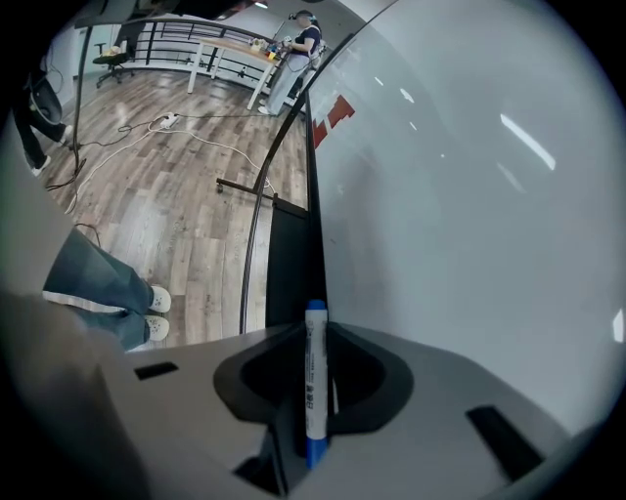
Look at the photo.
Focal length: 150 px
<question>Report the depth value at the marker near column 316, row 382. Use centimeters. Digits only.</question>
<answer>9.4</answer>
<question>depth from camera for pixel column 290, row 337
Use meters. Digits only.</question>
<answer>0.087</answer>
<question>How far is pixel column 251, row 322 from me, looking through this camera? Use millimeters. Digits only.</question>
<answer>898</answer>
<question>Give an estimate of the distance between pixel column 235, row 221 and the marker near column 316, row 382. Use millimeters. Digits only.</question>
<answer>1236</answer>
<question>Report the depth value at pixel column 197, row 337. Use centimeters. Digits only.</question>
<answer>68.1</answer>
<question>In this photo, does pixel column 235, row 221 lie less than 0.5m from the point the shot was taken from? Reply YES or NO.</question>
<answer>NO</answer>
